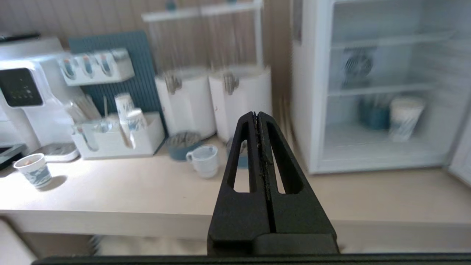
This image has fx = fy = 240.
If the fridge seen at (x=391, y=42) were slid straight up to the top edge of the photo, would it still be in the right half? Yes.
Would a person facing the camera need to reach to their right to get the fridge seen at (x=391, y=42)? No.
